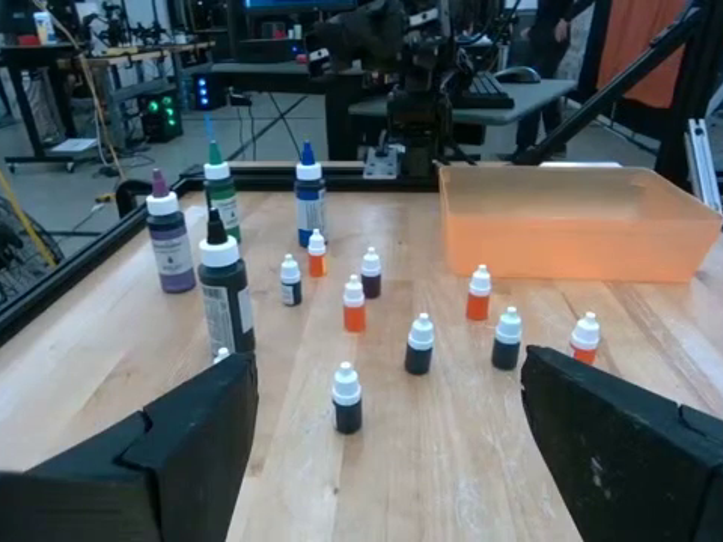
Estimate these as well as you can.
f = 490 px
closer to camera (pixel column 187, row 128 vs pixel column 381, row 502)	Pixel column 381, row 502
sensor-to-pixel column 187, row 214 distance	0.67 metres
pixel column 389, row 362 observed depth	0.38 metres
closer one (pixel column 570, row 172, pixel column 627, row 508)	Pixel column 627, row 508
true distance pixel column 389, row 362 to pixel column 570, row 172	0.39 metres
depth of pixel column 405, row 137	0.72 metres
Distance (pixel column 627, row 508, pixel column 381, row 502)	0.22 metres
